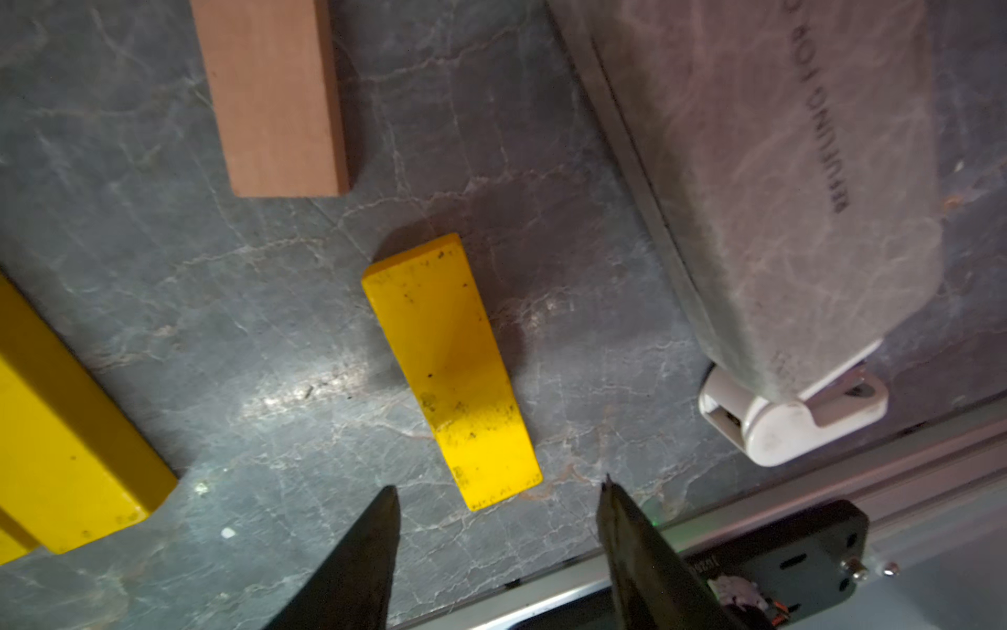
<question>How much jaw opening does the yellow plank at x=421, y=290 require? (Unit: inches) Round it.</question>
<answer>1 inch</answer>
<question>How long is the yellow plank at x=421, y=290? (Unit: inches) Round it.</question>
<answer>4 inches</answer>
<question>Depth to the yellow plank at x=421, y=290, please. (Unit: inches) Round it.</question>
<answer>4 inches</answer>
